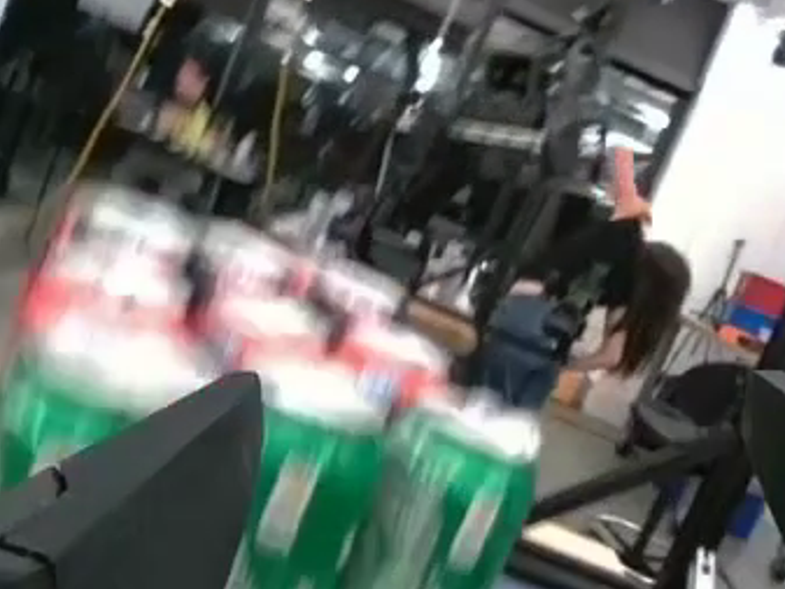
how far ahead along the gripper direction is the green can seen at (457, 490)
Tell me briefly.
The axial distance from the jaws to the green can seen at (457, 490) is 12.7 centimeters.
